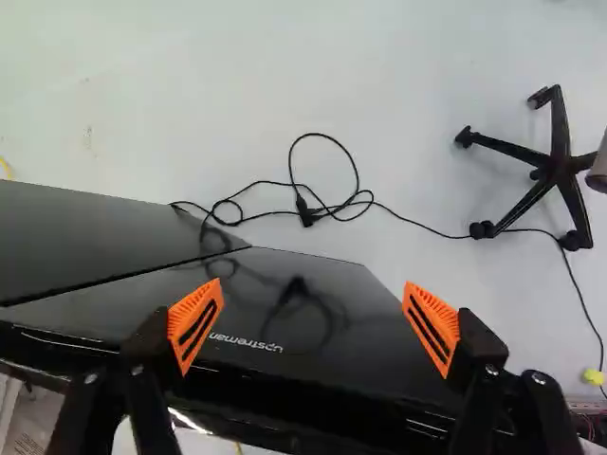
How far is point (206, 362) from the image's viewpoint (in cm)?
17.6

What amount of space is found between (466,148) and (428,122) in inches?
7.38

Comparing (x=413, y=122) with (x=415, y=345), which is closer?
(x=415, y=345)

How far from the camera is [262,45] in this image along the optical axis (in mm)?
956

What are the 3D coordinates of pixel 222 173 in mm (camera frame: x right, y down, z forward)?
(-389, -276, 978)

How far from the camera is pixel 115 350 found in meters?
0.17

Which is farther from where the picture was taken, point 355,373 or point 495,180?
point 495,180

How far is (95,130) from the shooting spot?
1010mm

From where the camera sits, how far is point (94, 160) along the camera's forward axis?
101.4 centimetres

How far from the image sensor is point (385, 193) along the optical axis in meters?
0.94

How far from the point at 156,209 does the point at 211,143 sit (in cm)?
37.9

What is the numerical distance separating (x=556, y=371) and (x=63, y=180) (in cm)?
235.6

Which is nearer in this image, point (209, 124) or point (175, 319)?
point (175, 319)

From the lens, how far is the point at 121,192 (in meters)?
1.00

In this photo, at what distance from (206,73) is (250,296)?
1090mm

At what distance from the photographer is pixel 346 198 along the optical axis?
952 millimetres

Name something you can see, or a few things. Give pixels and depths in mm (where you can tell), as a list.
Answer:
- black cable [307,211]
- door [285,303]: 323 mm

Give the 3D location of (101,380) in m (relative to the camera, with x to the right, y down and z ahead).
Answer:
(-0.096, 0.065, 0.100)
